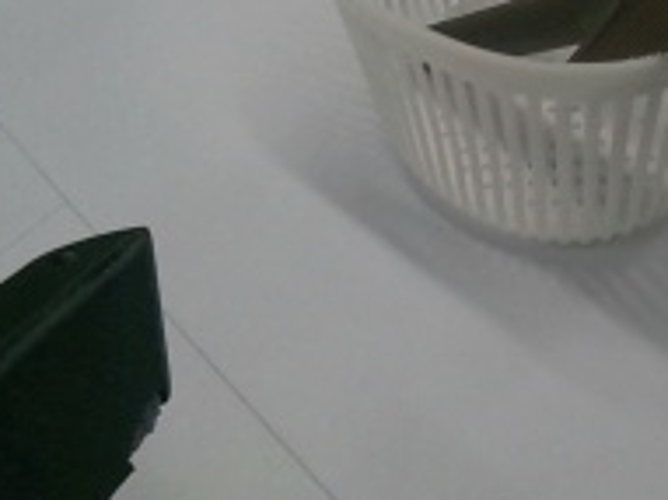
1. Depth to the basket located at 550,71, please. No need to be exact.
The camera sees the basket located at 550,71 at a depth of 0.17 m.
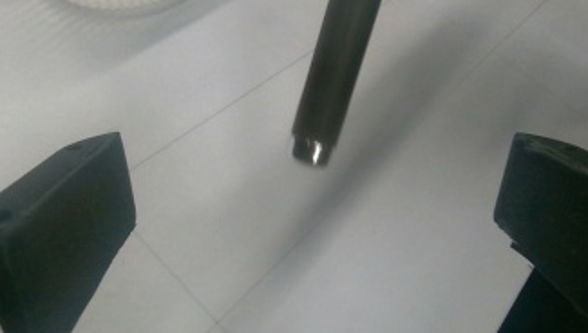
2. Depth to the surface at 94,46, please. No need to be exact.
The camera sees the surface at 94,46 at a depth of 0.25 m.
